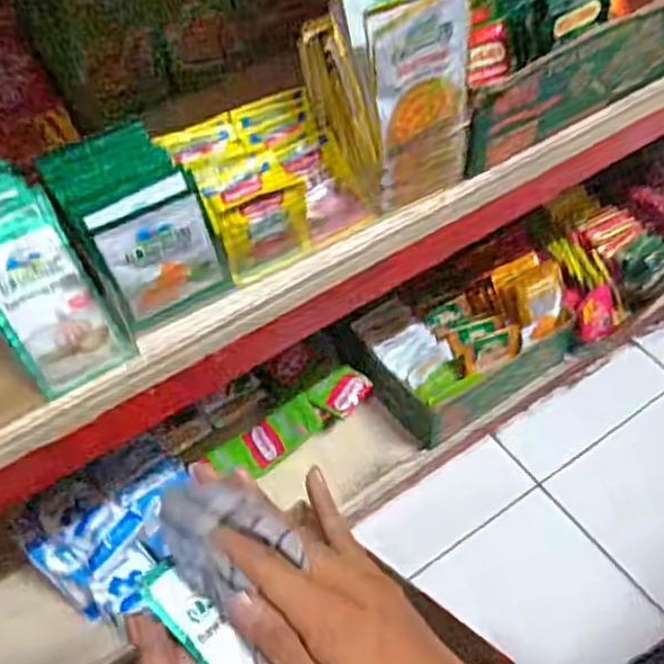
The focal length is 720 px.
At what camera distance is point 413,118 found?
0.539 meters

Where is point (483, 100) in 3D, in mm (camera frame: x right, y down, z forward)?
(118, -177, 573)

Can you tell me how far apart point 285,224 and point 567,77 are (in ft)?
0.874

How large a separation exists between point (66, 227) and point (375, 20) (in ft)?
0.809

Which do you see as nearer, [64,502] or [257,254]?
[257,254]

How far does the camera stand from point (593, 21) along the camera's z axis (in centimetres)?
60.7

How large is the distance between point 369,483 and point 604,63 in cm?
55.1

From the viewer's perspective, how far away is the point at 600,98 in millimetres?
671

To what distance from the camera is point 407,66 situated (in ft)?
1.662

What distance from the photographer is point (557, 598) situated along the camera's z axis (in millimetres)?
948

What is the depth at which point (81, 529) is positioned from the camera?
0.789 m

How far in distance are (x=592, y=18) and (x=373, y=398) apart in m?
0.526

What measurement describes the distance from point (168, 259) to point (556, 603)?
29.25 inches

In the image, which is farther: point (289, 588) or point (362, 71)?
point (362, 71)

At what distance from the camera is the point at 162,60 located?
2.314 feet

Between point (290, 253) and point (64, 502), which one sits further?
point (64, 502)

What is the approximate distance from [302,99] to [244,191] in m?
0.108

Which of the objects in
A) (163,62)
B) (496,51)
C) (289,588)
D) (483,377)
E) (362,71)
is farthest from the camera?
(483,377)

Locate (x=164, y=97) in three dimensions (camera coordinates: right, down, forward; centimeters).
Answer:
(-15.4, -21.5, 70.8)

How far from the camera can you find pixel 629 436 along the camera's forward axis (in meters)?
1.097

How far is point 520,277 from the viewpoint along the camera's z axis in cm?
90.5

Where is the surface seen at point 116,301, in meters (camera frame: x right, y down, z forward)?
(-0.149, -0.020, 0.516)

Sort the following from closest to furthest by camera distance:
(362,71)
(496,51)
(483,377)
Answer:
(362,71) < (496,51) < (483,377)
